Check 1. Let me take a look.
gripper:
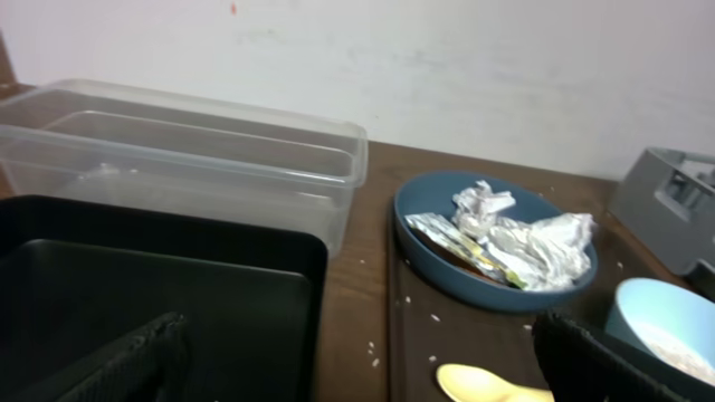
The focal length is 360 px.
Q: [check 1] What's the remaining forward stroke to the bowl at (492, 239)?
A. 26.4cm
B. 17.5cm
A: A
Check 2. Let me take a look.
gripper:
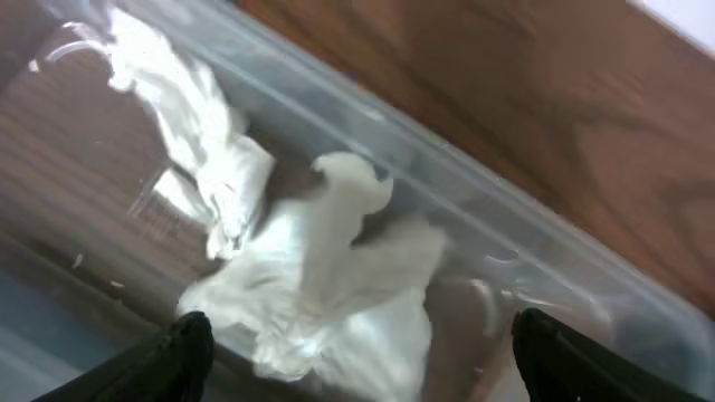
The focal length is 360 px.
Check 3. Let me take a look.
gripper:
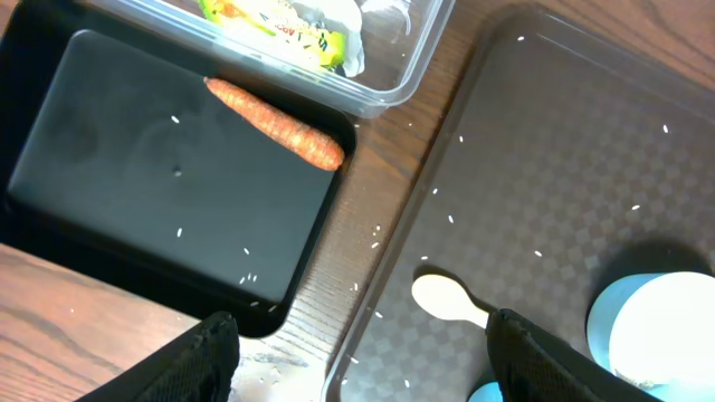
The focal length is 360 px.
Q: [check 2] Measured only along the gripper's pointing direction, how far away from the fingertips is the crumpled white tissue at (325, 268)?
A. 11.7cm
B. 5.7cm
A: B
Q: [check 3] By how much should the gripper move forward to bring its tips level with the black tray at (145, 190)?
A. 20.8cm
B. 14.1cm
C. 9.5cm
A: A
